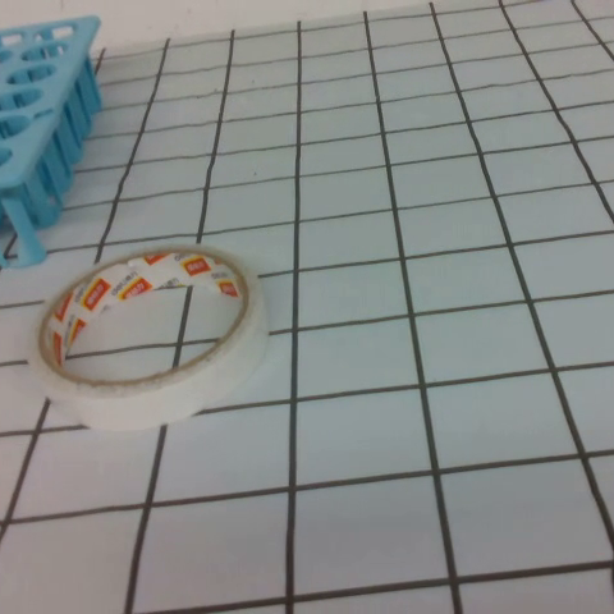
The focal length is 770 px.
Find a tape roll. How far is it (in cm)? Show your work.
Pixel: (157, 399)
Endpoints: (36, 373), (264, 303)
Size in pixels = sqrt((264 - 36)**2 + (373 - 303)**2) = 239 px
True size ~ 8.9 cm
Depth = focal length * true size / size in pixels = 770 * 8.9 / 239 = 28.7 cm
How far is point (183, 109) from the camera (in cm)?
49.1
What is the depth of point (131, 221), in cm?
39.8
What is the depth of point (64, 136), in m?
0.424
